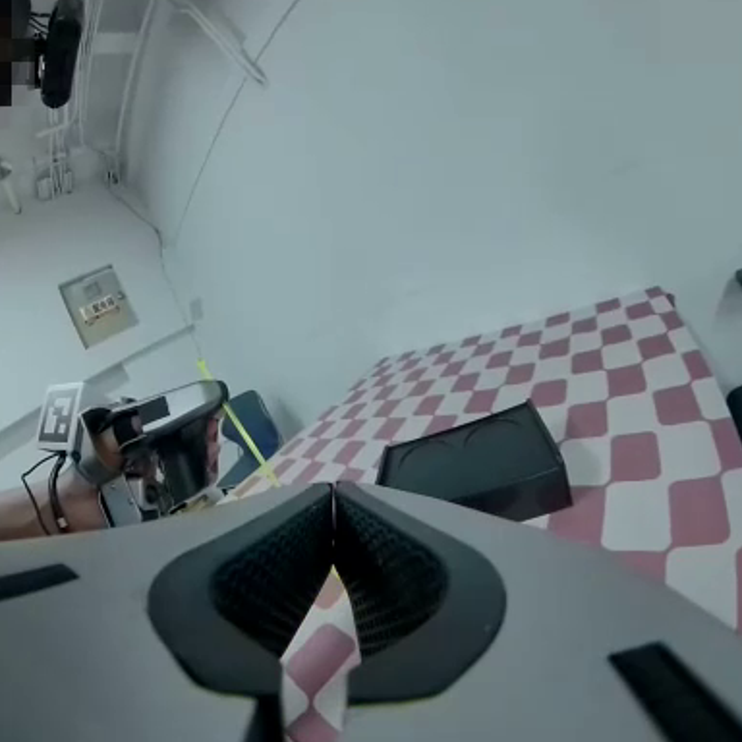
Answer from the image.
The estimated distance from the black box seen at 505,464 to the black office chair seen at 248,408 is 175.3 centimetres.
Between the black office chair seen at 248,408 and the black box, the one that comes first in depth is the black box.
